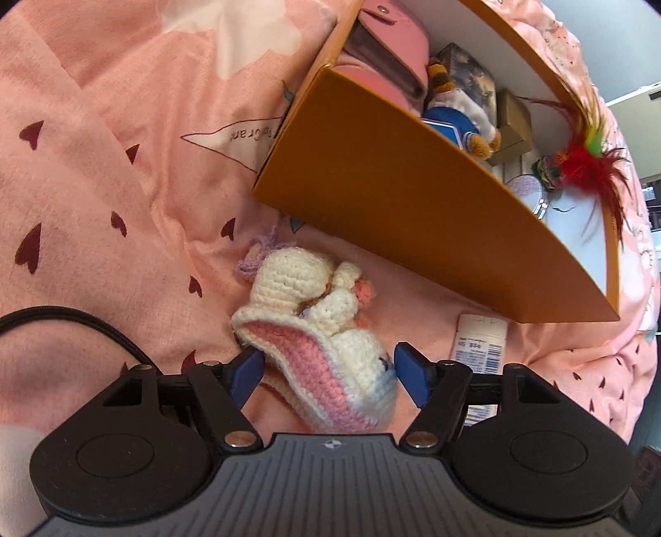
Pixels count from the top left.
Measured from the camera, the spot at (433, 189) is 4.7in away.
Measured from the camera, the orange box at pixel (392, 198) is 5.4in away.
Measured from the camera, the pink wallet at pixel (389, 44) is 6.2in away.
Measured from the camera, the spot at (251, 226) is 7.3in away.
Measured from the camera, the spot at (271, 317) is 5.0in away.
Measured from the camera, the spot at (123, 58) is 4.5in away.
